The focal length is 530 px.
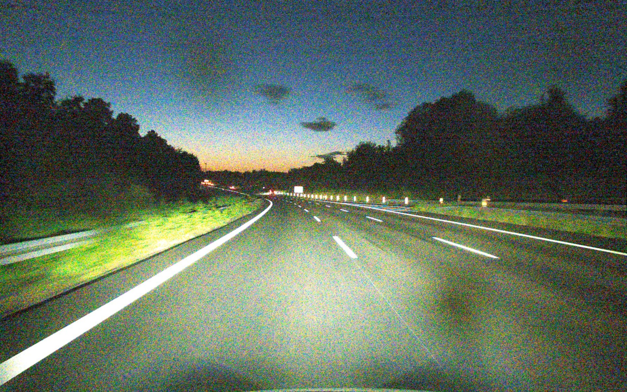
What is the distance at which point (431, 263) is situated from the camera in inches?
482

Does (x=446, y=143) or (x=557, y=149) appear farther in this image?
(x=446, y=143)

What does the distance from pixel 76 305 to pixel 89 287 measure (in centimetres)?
152

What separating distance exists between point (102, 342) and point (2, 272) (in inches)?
143

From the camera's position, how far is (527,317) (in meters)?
6.82

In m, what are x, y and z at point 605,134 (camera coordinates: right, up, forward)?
(23.40, 4.56, 42.95)

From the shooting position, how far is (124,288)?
8489mm

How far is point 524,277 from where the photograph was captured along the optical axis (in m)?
10.1

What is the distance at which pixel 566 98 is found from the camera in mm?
61862

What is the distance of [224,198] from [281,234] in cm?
2627

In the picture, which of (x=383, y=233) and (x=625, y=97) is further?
(x=625, y=97)

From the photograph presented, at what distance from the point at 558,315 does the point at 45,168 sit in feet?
203

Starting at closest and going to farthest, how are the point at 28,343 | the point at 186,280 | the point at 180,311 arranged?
1. the point at 28,343
2. the point at 180,311
3. the point at 186,280

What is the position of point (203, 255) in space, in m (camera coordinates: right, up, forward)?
(-2.84, -1.48, 13.06)

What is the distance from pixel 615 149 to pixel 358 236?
1269 inches

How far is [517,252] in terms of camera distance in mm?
14634

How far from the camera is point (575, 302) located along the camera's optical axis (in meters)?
7.75

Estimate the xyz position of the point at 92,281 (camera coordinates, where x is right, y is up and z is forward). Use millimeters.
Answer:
(-4085, -1524, 9529)

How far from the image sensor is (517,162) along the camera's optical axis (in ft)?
176

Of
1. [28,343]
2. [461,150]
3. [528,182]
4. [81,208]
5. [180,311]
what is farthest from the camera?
[461,150]

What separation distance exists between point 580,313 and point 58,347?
20.8ft

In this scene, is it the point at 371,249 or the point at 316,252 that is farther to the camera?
the point at 371,249

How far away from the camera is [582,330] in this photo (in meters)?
6.13
